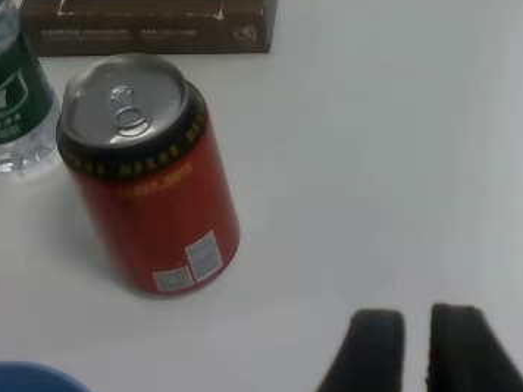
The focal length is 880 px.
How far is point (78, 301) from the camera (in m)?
0.449
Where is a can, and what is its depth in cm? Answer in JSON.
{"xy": [150, 173], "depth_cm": 37.5}
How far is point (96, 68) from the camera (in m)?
0.397
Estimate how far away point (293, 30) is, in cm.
58.8
